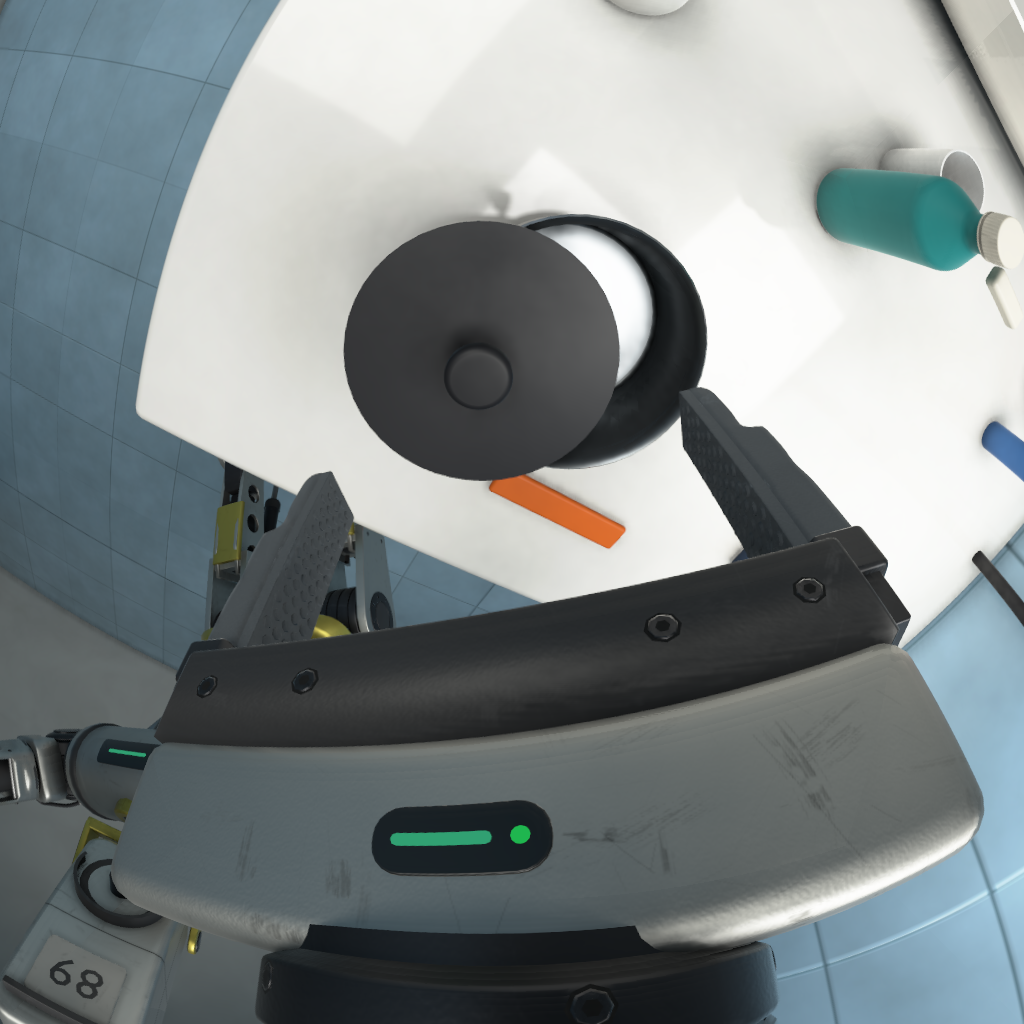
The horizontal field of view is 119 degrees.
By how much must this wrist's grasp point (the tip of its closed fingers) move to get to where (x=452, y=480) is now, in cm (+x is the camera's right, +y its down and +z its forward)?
(-5.2, -1.1, 29.1)

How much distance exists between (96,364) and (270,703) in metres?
1.817

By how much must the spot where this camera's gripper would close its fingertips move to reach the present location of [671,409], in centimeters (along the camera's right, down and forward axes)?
(10.6, -4.9, 15.3)

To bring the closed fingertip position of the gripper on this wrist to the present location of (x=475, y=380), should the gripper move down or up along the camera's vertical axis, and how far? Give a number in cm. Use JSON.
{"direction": "up", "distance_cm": 5.0}

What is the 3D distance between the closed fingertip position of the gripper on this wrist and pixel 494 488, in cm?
28.8

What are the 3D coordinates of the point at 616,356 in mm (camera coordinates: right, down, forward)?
(60, -89, 270)

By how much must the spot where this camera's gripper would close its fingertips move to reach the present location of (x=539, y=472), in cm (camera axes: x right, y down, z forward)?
(2.7, -1.8, 28.8)

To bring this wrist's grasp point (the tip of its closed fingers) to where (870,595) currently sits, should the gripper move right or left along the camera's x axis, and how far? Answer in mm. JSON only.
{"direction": "right", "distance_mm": 49}

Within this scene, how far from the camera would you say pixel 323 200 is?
29.6cm

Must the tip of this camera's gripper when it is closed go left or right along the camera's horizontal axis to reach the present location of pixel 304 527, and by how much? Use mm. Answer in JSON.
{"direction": "left", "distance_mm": 56}

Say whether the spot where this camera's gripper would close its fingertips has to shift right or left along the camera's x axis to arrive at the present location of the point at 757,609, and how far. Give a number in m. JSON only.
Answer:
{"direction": "right", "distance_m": 0.033}

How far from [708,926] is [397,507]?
448 millimetres

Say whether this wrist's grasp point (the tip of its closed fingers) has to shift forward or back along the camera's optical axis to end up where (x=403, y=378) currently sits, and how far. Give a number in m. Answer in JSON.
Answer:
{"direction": "forward", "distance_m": 0.121}

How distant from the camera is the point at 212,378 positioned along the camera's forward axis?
373 millimetres

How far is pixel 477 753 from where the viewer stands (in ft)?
0.164

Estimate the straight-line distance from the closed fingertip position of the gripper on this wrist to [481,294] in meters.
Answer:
0.137

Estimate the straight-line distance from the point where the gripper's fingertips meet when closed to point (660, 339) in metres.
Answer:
0.251

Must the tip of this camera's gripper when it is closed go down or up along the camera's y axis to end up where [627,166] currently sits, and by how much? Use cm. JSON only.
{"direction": "up", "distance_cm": 23.1}

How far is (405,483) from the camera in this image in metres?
0.443

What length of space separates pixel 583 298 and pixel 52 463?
220.2cm
